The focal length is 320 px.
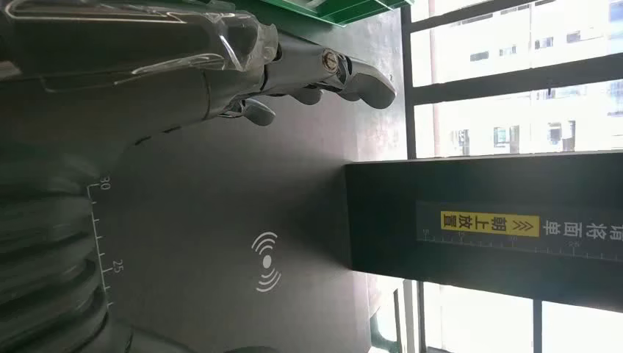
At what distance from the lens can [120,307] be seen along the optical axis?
0.168 m
